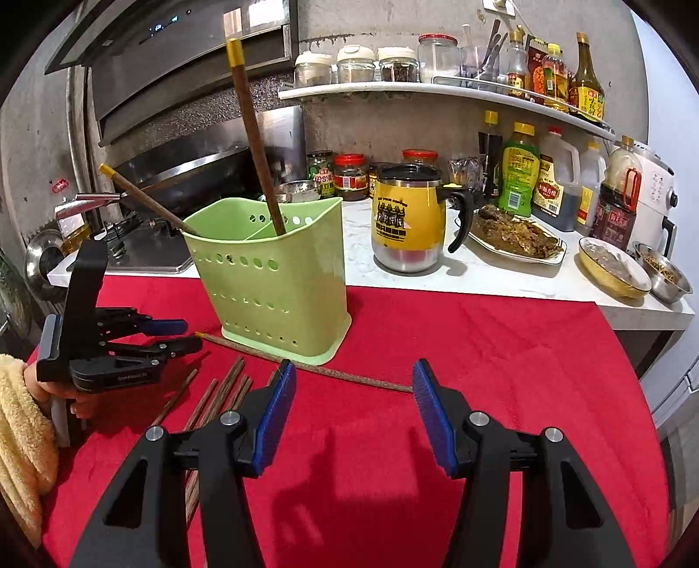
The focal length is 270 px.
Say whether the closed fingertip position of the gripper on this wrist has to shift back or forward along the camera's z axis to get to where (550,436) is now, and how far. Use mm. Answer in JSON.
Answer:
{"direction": "back", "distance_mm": 70}

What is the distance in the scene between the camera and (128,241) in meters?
0.559

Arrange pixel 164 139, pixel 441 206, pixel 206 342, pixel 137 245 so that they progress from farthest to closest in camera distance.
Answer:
pixel 164 139
pixel 137 245
pixel 441 206
pixel 206 342

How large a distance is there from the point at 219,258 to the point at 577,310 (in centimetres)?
42.8

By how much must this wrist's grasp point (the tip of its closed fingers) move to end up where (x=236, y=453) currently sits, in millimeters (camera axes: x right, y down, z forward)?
(-34, 8, -67)

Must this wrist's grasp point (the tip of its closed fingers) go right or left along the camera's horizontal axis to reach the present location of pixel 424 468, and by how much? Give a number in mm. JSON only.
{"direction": "right", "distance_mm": 51}

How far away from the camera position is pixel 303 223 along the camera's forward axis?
0.245 meters

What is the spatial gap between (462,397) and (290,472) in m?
0.147

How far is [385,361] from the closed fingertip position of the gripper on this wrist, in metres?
0.121

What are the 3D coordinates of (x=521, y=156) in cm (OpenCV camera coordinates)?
(39.7, -33.4, 47.5)

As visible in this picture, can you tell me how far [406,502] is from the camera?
0.467 feet

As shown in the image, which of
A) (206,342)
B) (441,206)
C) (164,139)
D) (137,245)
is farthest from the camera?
(164,139)

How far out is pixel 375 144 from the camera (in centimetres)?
59.6

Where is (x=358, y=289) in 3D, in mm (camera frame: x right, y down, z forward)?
(7, -11, 333)

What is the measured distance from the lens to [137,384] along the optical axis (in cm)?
15.9

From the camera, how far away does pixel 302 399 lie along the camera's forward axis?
0.216 metres

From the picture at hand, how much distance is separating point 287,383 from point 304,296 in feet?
0.367

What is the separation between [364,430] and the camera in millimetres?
191

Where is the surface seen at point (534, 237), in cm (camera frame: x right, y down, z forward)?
(32.1, -10.8, 38.7)

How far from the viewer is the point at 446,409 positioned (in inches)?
3.21

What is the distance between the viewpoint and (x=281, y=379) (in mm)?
101

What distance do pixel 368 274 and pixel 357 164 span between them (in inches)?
14.03

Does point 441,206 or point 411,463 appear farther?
point 441,206

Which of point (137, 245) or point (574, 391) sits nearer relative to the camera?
point (574, 391)

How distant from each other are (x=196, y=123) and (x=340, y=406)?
871 mm

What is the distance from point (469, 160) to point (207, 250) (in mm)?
583

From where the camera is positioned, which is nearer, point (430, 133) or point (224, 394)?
point (224, 394)
